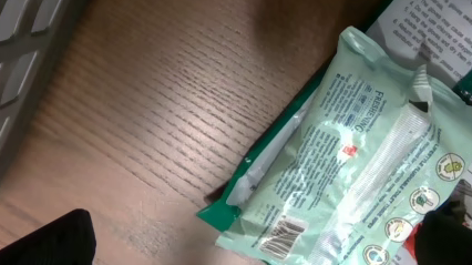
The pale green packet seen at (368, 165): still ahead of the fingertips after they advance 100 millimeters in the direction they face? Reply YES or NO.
NO
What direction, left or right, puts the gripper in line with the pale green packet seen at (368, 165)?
right
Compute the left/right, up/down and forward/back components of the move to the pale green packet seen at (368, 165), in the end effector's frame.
54 millimeters to the right; 26 millimeters down; 65 millimeters forward
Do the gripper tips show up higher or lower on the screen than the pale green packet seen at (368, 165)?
lower
